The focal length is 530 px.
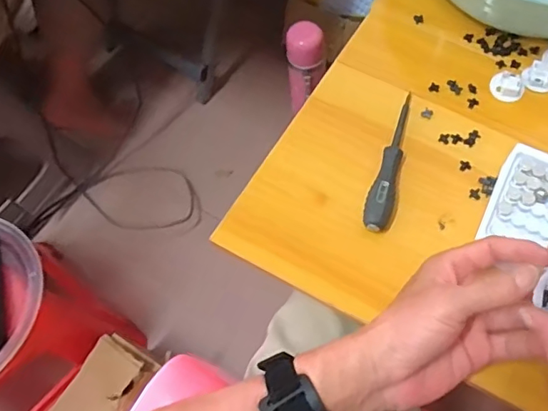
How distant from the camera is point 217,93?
3.528ft

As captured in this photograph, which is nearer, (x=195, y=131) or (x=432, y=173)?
(x=432, y=173)

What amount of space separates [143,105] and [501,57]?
2.282 feet

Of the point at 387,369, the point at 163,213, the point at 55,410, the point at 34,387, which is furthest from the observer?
the point at 163,213

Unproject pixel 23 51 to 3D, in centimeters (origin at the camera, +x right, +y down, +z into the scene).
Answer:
(-41.4, -26.0, 95.1)

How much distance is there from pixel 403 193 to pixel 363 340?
0.16m

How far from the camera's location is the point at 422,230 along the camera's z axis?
0.43 meters

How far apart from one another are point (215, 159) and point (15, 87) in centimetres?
36.2

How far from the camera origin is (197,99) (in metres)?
1.06

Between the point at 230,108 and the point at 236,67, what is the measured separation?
8.5 centimetres

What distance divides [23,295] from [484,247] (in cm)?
52.7

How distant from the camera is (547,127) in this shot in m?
0.46

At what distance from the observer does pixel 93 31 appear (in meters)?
0.87

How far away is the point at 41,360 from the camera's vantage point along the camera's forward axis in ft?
2.64

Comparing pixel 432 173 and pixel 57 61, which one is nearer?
pixel 432 173

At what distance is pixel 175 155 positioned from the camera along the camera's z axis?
3.492ft

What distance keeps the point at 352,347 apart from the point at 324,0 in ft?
2.60

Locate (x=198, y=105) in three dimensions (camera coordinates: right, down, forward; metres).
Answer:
(-0.144, -0.198, 1.062)

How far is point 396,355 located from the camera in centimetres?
32.8

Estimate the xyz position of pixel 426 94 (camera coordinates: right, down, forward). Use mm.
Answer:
(144, -105, 480)

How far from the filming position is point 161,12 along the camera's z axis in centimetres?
112.6

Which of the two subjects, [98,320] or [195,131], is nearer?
[98,320]

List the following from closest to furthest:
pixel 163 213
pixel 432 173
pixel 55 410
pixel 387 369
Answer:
pixel 387 369 → pixel 432 173 → pixel 55 410 → pixel 163 213
